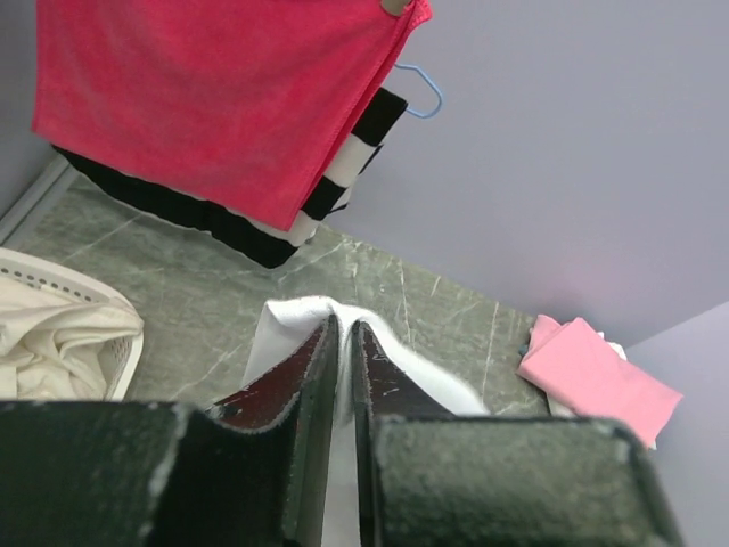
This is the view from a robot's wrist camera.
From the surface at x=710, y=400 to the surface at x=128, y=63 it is 1.061 m.
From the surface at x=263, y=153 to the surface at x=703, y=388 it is 0.923 m.
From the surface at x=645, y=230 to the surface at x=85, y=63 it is 0.824 m.
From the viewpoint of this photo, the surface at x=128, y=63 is 0.391 m away.
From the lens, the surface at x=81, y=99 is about 0.418 m away.
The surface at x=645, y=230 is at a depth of 0.757 m.
